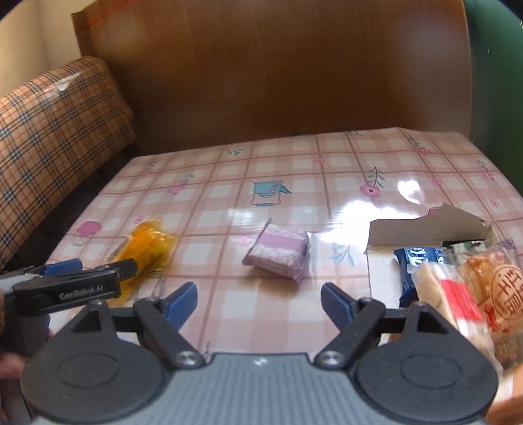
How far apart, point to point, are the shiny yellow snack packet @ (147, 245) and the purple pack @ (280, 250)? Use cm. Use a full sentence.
The shiny yellow snack packet @ (147, 245) and the purple pack @ (280, 250) sit about 15 cm from each other.
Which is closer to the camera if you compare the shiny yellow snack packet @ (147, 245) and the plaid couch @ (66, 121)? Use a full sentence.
Checking the shiny yellow snack packet @ (147, 245) against the plaid couch @ (66, 121), the one with less depth is the shiny yellow snack packet.
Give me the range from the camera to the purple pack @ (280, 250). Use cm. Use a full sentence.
From the viewpoint of this photo, the purple pack @ (280, 250) is 24 cm away.
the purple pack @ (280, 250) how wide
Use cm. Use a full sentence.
From the image, the width of the purple pack @ (280, 250) is estimated at 6 cm.
